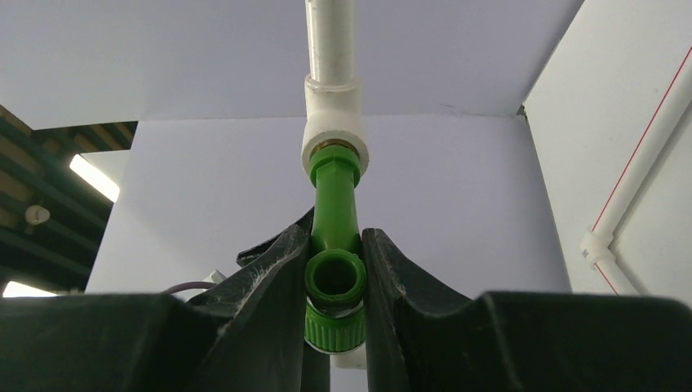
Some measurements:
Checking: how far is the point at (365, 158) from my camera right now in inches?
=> Approximately 7.6 inches.
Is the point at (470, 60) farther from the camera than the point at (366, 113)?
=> no
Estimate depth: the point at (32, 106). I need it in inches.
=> About 33.0 inches from the camera.
